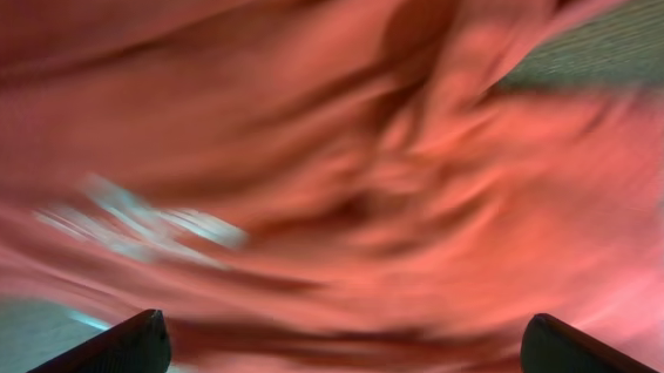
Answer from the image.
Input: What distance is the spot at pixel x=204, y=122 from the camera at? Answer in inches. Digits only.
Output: 9.3
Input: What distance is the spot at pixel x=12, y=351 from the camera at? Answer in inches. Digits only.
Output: 11.8
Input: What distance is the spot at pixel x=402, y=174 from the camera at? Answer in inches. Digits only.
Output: 9.0
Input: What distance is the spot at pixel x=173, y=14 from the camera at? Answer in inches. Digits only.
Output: 8.9
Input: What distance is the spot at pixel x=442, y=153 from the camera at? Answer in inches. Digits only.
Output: 8.8
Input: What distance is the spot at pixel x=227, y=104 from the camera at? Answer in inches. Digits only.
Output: 9.1
